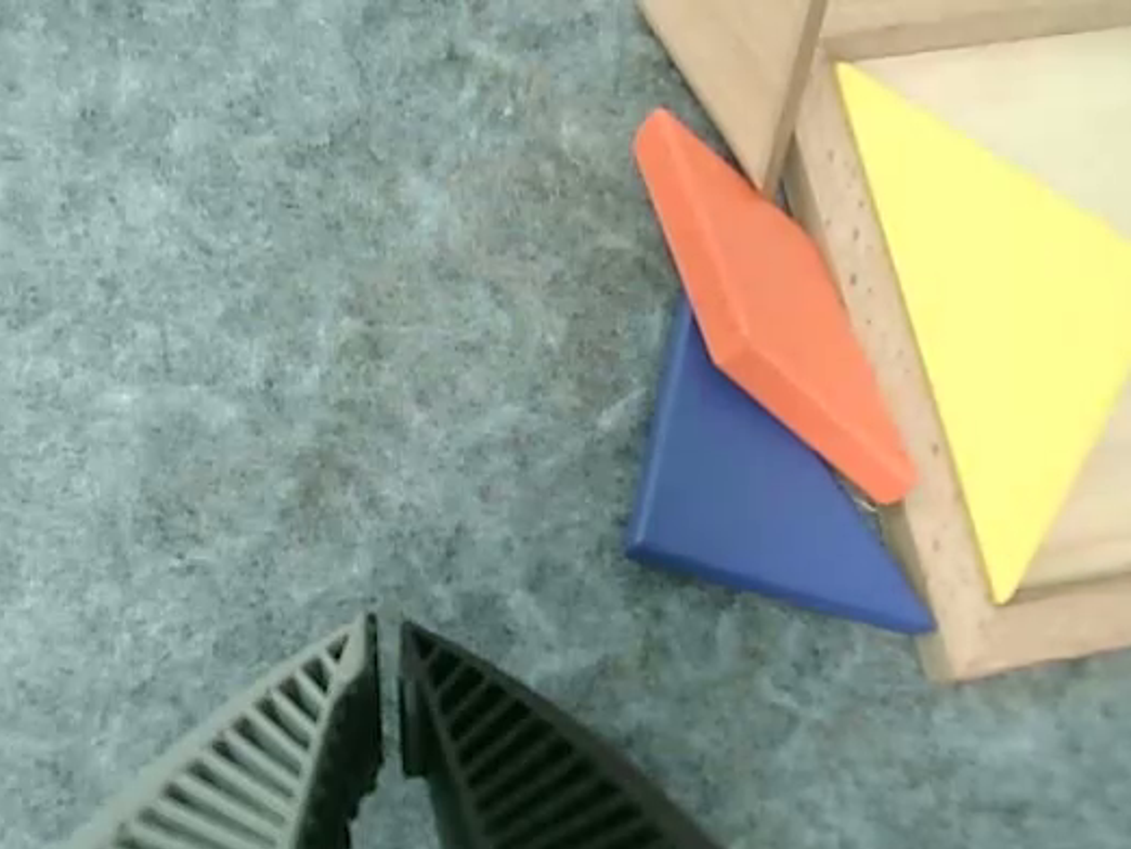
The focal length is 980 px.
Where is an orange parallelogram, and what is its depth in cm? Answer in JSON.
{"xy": [770, 304], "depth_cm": 14.3}
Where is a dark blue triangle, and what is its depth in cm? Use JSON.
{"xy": [752, 499], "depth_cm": 14.1}
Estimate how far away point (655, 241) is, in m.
0.154
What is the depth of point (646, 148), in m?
0.155
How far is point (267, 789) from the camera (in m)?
0.100
